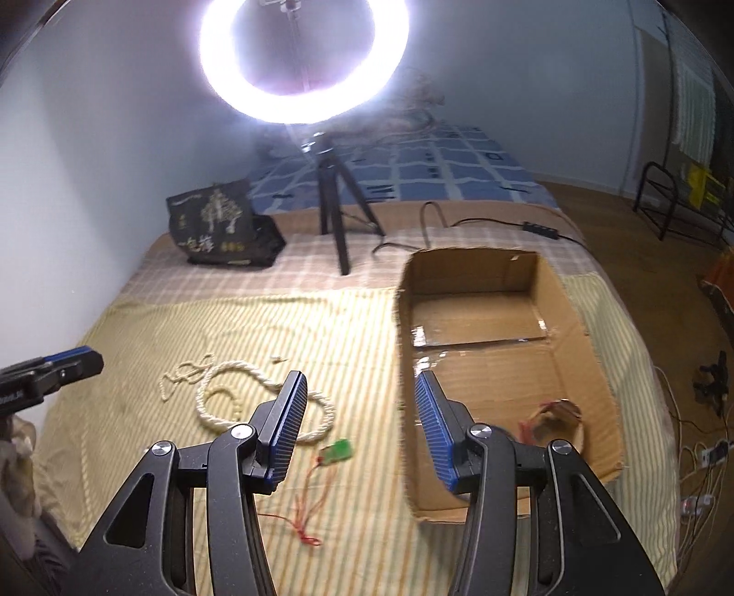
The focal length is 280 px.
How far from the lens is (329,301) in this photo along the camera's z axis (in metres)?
0.355

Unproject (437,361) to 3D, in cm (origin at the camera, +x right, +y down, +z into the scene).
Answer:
(7.6, 5.6, 27.2)

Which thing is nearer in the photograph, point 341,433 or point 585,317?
point 341,433

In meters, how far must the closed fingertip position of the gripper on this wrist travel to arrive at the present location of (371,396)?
0.142

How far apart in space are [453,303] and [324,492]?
245 mm

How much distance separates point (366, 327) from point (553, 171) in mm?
1750

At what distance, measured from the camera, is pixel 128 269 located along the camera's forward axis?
0.516 meters

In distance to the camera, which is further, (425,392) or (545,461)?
(425,392)

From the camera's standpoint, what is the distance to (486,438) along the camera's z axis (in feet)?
0.232

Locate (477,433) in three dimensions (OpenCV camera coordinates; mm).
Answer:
(35, 39, 73)

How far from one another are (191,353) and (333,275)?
23.3cm

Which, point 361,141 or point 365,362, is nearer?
point 365,362

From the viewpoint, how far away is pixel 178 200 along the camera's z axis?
425 mm

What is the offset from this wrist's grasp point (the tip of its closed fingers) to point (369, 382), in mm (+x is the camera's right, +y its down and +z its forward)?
(7, 40, 144)

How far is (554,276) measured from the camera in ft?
0.827

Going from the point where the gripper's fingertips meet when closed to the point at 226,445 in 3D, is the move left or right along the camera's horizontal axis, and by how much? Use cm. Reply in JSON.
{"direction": "left", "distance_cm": 4.0}

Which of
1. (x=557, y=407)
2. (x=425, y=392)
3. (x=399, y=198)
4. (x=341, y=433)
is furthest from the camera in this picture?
(x=399, y=198)

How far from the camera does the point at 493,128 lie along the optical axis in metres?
1.220

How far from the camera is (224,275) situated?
44.8cm

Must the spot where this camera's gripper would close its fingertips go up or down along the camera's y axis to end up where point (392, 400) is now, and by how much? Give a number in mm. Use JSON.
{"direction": "down", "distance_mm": 54}

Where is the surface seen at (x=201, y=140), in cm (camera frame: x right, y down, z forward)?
(-52.9, -54.3, 70.6)

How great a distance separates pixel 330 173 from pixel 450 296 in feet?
0.751

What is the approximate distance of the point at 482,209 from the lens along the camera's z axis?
19.23 inches

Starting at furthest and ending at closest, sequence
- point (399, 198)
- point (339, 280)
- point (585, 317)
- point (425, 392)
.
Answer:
point (399, 198), point (339, 280), point (585, 317), point (425, 392)

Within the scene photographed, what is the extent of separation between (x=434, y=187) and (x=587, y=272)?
0.410 m

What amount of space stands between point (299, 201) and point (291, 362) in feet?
1.527

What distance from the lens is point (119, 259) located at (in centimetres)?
48.6
